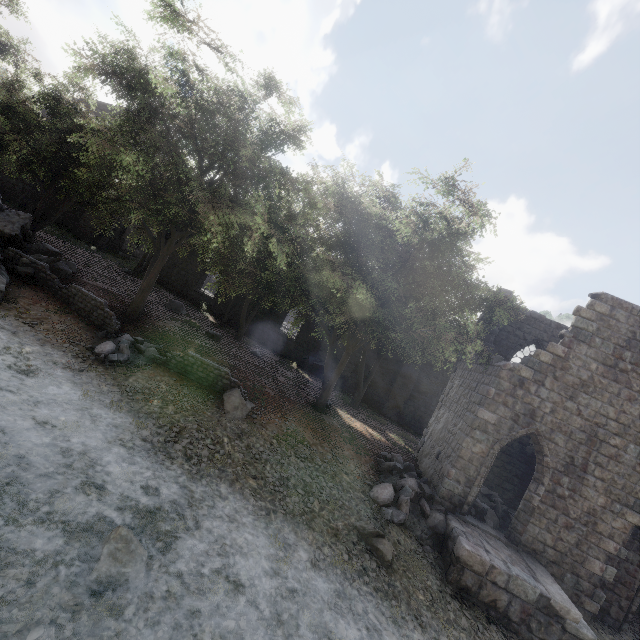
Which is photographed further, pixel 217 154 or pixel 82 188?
pixel 82 188

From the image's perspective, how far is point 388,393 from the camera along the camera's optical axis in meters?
25.8

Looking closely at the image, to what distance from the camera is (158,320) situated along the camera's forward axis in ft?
52.5

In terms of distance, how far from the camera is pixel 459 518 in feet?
38.2

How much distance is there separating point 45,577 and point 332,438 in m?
9.81

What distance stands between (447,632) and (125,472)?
8961 mm

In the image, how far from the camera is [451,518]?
36.9 feet

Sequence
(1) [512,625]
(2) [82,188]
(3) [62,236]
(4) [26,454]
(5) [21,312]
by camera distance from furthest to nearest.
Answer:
(3) [62,236] > (2) [82,188] > (5) [21,312] > (1) [512,625] > (4) [26,454]

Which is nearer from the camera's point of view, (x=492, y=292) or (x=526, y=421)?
(x=526, y=421)

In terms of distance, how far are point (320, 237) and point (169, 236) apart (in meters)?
7.41

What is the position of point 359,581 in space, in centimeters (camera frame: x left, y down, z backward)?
(-101, 667, -816)

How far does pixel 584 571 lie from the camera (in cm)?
1102

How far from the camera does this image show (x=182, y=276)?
29.0 meters

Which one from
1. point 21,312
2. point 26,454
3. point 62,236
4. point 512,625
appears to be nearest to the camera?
point 26,454

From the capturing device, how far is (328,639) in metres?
6.54

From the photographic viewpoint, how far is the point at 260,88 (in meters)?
12.2

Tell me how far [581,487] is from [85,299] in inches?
786

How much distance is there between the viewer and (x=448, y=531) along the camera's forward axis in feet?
35.4

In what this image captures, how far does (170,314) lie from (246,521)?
13.6m

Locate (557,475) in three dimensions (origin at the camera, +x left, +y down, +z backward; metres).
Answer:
(-8.48, 5.55, -11.43)

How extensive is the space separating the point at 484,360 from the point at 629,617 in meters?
10.3

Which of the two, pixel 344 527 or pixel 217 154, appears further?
pixel 217 154

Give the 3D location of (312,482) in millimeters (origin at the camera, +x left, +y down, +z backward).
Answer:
(249, 5396, -10625)
